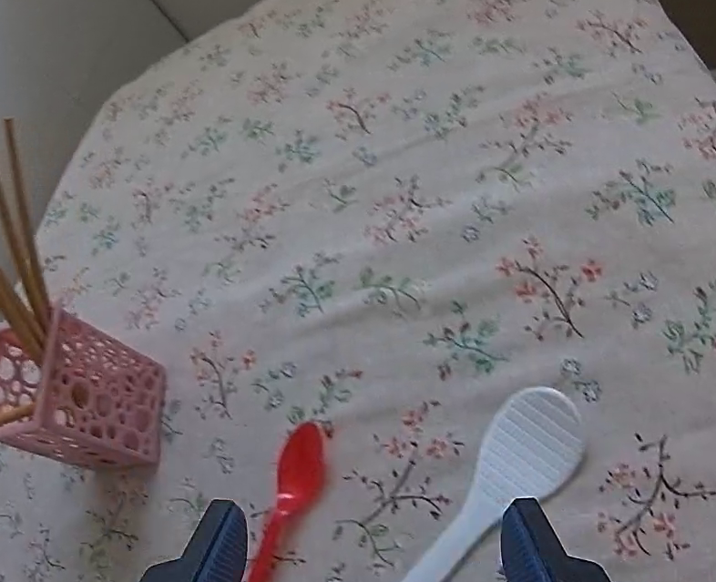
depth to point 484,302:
0.286 meters
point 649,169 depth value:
0.278 meters
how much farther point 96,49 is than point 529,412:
0.581 meters
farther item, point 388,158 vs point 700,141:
Point 388,158
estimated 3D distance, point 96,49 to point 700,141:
0.910 meters
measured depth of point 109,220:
0.487 meters
